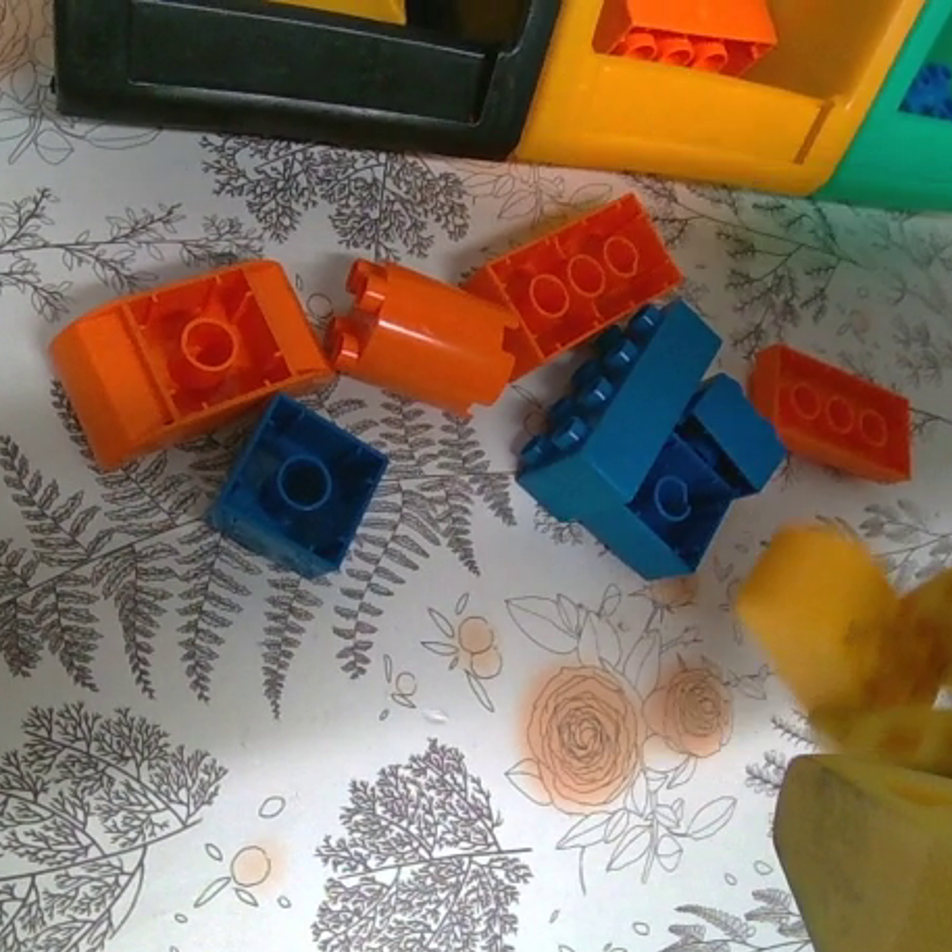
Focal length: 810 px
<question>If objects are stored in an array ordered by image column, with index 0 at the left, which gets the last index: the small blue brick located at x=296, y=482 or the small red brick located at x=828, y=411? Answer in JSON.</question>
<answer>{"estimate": "the small red brick"}</answer>
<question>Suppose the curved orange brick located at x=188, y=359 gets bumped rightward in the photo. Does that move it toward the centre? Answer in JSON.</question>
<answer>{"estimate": "yes"}</answer>
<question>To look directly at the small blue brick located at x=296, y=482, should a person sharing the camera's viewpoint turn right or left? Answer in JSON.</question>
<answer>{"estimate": "left"}</answer>
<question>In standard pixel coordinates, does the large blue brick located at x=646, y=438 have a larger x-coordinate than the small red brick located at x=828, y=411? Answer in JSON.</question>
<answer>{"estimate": "no"}</answer>
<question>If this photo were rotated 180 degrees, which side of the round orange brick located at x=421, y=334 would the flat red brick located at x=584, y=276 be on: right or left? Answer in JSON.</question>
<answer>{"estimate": "left"}</answer>
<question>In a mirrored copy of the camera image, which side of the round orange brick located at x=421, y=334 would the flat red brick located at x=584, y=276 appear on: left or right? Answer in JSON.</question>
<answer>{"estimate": "left"}</answer>
